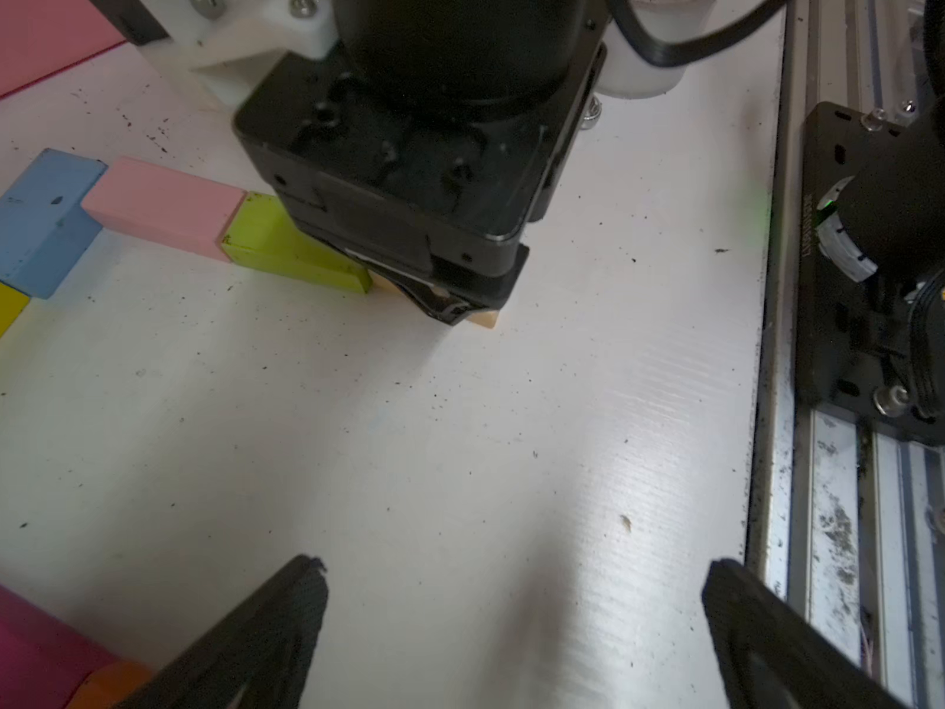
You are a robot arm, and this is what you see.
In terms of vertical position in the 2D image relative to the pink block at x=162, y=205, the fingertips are further down.
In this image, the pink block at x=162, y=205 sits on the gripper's left.
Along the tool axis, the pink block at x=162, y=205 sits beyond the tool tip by 11.8 centimeters.
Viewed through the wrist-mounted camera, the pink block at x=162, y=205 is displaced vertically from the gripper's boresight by 6.4 centimeters up.
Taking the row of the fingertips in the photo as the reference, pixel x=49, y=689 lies below it.
